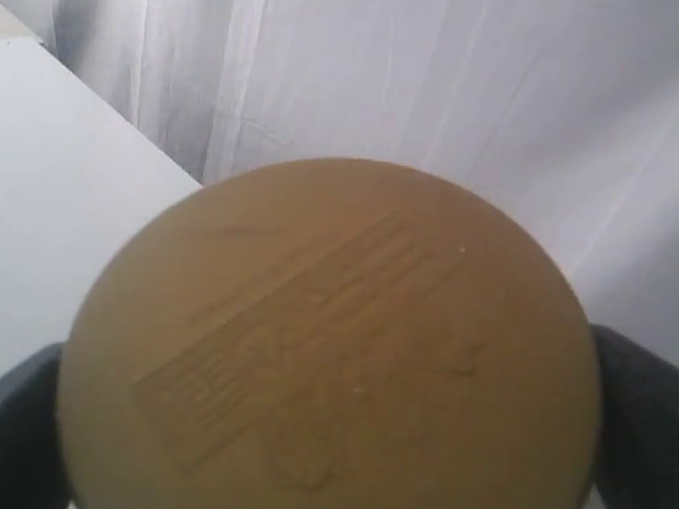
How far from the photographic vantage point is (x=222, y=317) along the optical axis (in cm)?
8.3

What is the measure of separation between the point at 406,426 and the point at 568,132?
61.5 cm

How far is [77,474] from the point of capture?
0.082m

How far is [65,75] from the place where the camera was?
102.9 centimetres

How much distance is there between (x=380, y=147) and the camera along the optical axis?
0.797 metres

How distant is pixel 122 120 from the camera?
0.982 meters

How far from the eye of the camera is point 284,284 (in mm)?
86

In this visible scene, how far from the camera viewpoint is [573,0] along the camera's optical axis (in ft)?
1.914

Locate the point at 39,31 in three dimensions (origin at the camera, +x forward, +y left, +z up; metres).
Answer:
(1.276, 0.631, 0.471)

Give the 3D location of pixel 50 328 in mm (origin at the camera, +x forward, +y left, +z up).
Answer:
(652, 303, -77)

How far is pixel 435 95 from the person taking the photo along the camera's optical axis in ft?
2.348

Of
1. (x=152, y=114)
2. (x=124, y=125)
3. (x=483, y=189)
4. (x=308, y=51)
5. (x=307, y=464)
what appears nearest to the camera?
(x=307, y=464)

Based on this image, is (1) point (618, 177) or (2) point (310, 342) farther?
(1) point (618, 177)

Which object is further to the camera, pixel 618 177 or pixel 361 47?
pixel 361 47

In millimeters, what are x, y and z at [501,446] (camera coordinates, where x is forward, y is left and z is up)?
(79, -20, -23)

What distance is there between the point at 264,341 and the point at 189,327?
0.034 feet

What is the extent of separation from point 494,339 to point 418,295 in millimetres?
11

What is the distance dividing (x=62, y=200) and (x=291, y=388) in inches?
31.79

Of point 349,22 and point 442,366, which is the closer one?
point 442,366

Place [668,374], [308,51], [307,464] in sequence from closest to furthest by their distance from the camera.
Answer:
[307,464] < [668,374] < [308,51]

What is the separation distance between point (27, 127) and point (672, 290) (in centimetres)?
84.8

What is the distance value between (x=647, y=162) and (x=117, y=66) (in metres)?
0.927

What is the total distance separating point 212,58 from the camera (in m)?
0.951
